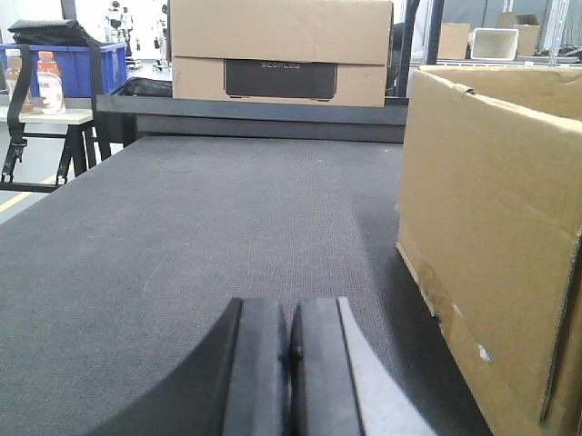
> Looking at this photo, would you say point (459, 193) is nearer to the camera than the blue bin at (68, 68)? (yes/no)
yes
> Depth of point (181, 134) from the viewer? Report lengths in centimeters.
about 109.8 centimeters
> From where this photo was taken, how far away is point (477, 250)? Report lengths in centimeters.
about 28.3 centimeters
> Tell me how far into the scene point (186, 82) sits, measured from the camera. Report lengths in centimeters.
about 109.2 centimeters
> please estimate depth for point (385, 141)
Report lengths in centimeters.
about 107.5 centimeters
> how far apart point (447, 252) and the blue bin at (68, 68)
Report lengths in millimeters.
about 1163 millimeters
